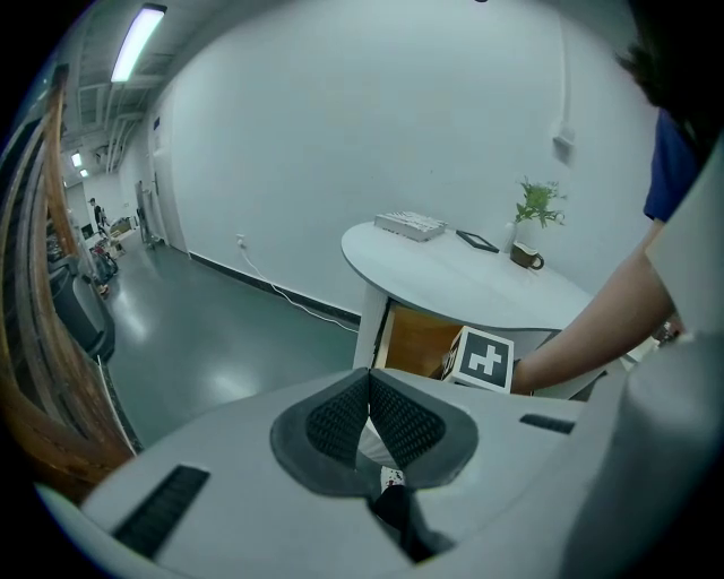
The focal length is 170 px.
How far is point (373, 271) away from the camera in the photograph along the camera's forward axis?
28.9 cm

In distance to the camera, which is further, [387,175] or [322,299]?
[322,299]

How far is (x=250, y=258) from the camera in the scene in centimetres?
116.7

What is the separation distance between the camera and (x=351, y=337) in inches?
42.66

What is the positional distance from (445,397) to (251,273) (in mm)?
1531

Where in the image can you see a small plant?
(539, 206)

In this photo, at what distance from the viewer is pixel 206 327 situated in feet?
3.026

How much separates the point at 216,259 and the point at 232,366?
1134 millimetres

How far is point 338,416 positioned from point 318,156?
3.094 ft

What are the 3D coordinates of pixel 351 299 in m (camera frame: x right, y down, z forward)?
(-0.083, 0.070, 1.065)

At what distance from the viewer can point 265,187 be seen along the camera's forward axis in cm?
83.3

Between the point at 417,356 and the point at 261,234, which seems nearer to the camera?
the point at 417,356

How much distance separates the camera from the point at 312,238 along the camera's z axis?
92.1 centimetres

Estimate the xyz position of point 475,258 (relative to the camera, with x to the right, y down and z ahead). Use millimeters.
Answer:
(315, -84, 431)

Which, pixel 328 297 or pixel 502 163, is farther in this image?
pixel 328 297

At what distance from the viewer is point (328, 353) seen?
97.7 cm

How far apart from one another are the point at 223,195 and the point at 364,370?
151.4cm

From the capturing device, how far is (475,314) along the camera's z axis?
8.96 inches

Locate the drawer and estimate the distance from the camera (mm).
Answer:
(415, 338), 461 mm
